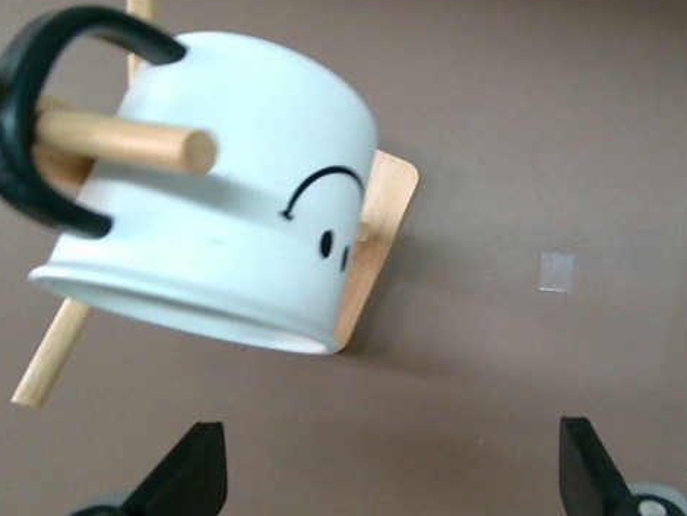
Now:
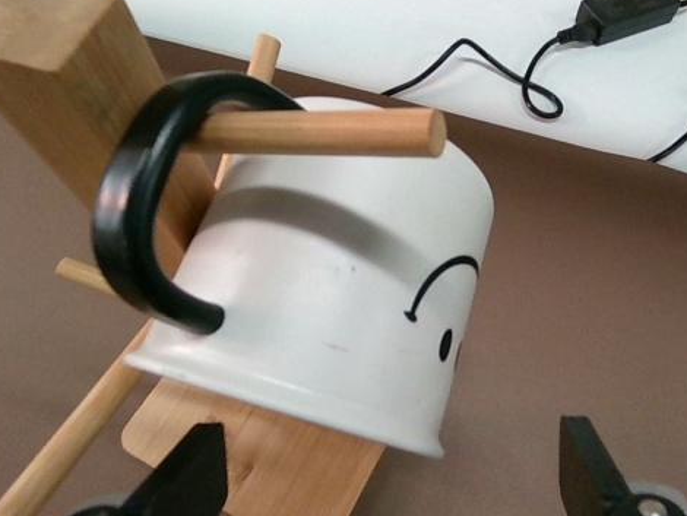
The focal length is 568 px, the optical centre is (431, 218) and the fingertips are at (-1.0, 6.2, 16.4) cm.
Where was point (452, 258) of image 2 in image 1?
[323, 168]
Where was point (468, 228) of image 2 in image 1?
[337, 141]
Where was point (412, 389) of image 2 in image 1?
[296, 283]
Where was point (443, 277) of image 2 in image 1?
[316, 184]
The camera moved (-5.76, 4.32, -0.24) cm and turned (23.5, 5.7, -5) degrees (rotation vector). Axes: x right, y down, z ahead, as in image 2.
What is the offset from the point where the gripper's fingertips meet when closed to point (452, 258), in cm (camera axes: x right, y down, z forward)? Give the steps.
Same point in image 1: (323, 168)
Lens distortion: small
With the camera's turn undone = (323, 168) rotated by (-23.5, -5.7, 5) degrees = (250, 396)
Parallax in x = 250 - 452 = -202 px
Pixels from centre = 250 - 431 = -181 px
Depth = (focal length * move right - pixels from centre * move ahead) / parallax = (568 * (-5.76) - (-181) * (-0.24)) / (-202) = (-3271.68 - 43.44) / (-202) = -3315.12 / (-202) = 16.4 cm
Right of the camera = (x - centre x) * depth / focal length = (452 - 431) * 16.4 / 568 = 0.6 cm
Down from the camera = (y - centre y) * depth / focal length = (258 - 218) * 16.4 / 568 = 1.2 cm
Offset = (right, down, depth) - fingertips = (0.6, 1.2, 16.4) - (-1.0, 6.2, 16.4) = (1.6, -5.0, 0.0) cm
Between the fingers? no
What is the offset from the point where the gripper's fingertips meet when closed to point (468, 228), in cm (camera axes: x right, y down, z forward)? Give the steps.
Same point in image 1: (337, 141)
Lens distortion: small
With the camera's turn undone = (337, 141) rotated by (-23.5, -5.7, 5) degrees = (271, 368)
Parallax in x = 271 - 468 = -197 px
Pixels from centre = 271 - 431 = -160 px
Depth = (focal length * move right - pixels from centre * move ahead) / parallax = (568 * (-5.76) - (-160) * (-0.24)) / (-197) = (-3271.68 - 38.4) / (-197) = -3310.08 / (-197) = 16.8 cm
Right of the camera = (x - centre x) * depth / focal length = (468 - 431) * 16.8 / 568 = 1.1 cm
Down from the camera = (y - centre y) * depth / focal length = (228 - 218) * 16.8 / 568 = 0.3 cm
Offset = (right, down, depth) - fingertips = (1.1, 0.3, 16.8) - (-1.0, 6.2, 16.4) = (2.1, -5.9, 0.4) cm
Between the fingers? no
